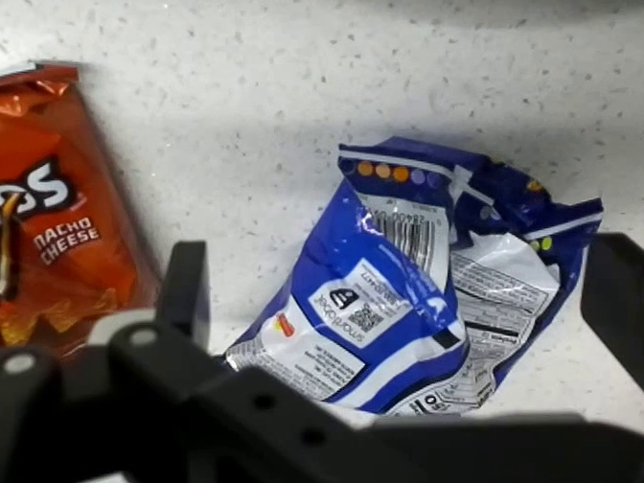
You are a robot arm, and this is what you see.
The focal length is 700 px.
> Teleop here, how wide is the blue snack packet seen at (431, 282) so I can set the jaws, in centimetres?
Maybe 10 centimetres.
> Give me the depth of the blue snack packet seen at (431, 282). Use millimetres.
It's roughly 238 millimetres from the lens.
